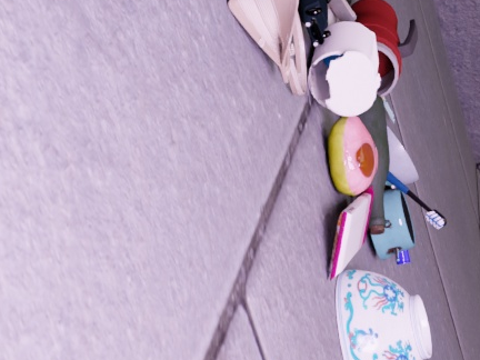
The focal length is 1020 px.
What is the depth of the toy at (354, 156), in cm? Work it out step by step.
Opposite edges: (349, 117), (354, 196)
True span ≈ 8.9 cm
Span in pixels = √((354 - 349)² + (196 - 117)²) = 79 px
Distance = focal length × true span / span in pixels = 1020 × 8.9 / 79 = 114.9 cm
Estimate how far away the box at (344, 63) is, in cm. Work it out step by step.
Opposite edges: (344, 20), (344, 116)
True span ≈ 10.8 cm
Span in pixels = 116 - 20 = 96 px
Distance = focal length × true span / span in pixels = 1020 × 10.8 / 96 = 114.8 cm
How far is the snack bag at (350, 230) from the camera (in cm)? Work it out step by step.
Opposite edges: (370, 192), (330, 279)
True span ≈ 10.2 cm
Span in pixels = √((370 - 330)² + (279 - 192)²) = 96 px
Distance = focal length × true span / span in pixels = 1020 × 10.2 / 96 = 108.4 cm
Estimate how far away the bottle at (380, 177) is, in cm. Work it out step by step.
Opposite edges: (376, 97), (382, 233)
True span ≈ 16.5 cm
Span in pixels = √((382 - 376)² + (233 - 97)²) = 136 px
Distance = focal length × true span / span in pixels = 1020 × 16.5 / 136 = 123.8 cm
